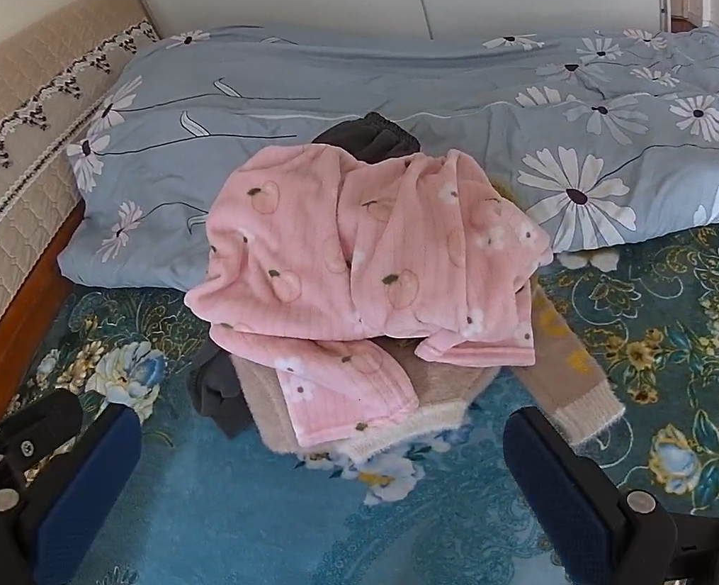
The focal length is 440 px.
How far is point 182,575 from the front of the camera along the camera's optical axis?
48.0 cm

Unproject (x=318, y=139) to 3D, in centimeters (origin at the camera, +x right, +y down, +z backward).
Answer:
(-6.1, -23.6, -64.3)

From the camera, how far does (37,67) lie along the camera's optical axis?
2.801 feet

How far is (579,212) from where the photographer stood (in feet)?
2.053

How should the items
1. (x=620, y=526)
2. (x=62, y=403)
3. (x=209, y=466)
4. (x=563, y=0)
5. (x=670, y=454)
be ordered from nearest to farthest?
(x=620, y=526) < (x=62, y=403) < (x=670, y=454) < (x=209, y=466) < (x=563, y=0)

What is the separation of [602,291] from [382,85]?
0.759 metres

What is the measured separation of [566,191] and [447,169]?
0.275 m

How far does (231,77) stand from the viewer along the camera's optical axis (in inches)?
38.18

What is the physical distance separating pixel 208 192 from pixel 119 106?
0.388 meters

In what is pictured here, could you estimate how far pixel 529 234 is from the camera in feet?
1.686

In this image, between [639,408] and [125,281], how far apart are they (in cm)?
98.7

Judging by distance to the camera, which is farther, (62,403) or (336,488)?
(336,488)

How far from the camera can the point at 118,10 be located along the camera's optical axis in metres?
1.133

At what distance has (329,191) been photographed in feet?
1.695

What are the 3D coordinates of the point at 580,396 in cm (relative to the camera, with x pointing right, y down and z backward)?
(28.8, 13.5, -50.1)

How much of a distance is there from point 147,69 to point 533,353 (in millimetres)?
1159

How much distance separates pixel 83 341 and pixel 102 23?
42.22 inches

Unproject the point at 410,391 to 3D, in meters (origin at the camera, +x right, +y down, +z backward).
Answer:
(0.062, 0.117, -0.510)

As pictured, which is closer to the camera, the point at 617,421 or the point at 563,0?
the point at 617,421

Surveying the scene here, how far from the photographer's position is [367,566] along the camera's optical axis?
1.478 feet

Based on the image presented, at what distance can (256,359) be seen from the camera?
20.18 inches

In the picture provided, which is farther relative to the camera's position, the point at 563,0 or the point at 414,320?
the point at 563,0

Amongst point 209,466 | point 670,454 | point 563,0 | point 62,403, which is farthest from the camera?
point 563,0
